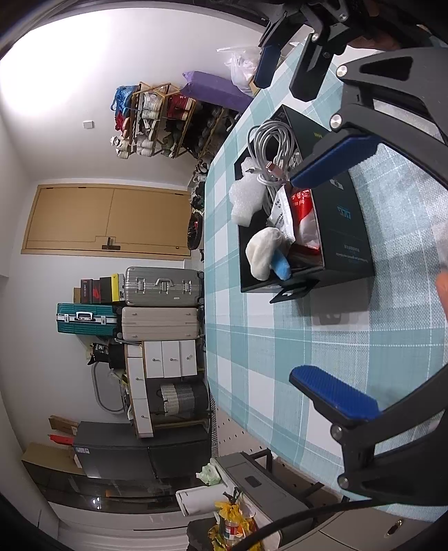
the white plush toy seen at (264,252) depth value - 15.7 cm
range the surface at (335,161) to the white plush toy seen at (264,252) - 8.9 cm
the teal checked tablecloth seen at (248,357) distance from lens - 34.8 cm
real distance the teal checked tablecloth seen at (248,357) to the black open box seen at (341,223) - 27.9 cm
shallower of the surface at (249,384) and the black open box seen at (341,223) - the black open box seen at (341,223)
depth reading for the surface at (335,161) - 7.8 cm
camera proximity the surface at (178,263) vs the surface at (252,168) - the surface at (252,168)
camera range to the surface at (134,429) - 165.3 cm
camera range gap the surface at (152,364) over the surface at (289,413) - 144.3 cm
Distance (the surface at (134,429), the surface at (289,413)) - 230.5 cm
